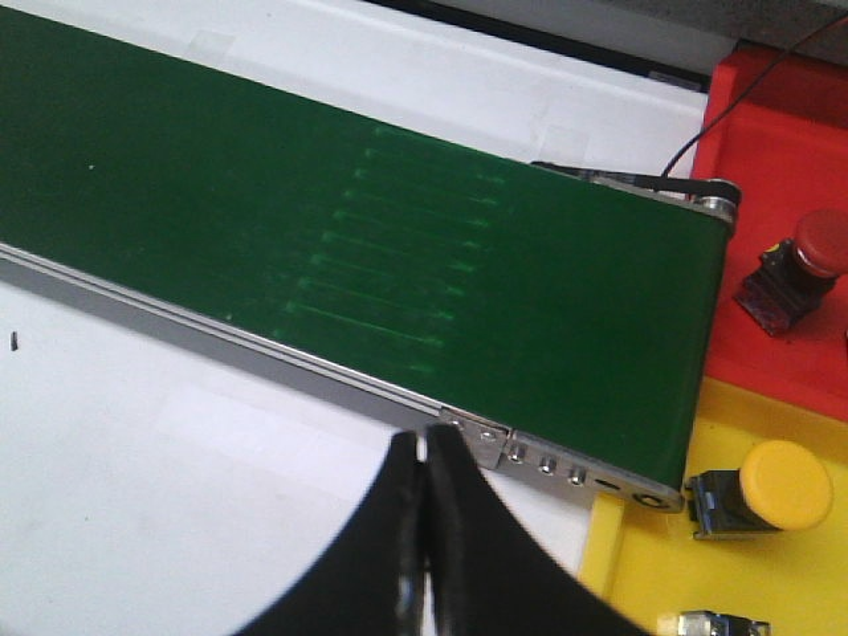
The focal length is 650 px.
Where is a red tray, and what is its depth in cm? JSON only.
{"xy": [782, 145], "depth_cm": 45.0}
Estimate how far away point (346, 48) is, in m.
0.499
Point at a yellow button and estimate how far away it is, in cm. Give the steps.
Location: (785, 482)
Edges: (764, 518), (808, 452)
Span in pixels = sqrt((808 - 764)**2 + (518 - 452)**2) = 79 px
Actual span ~ 3.5 cm
Depth = focal length * actual span / span in pixels = 650 * 3.5 / 79 = 28.8 cm
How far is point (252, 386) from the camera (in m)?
0.382
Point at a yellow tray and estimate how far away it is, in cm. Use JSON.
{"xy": [785, 579], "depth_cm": 32.9}
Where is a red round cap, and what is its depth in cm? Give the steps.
Location: (823, 231)
Edges: (821, 210), (821, 272)
Span in pixels = 272 - 210 = 62 px
Actual span ~ 3.3 cm
Depth = focal length * actual span / span in pixels = 650 * 3.3 / 62 = 34.6 cm
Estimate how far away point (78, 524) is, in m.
0.347
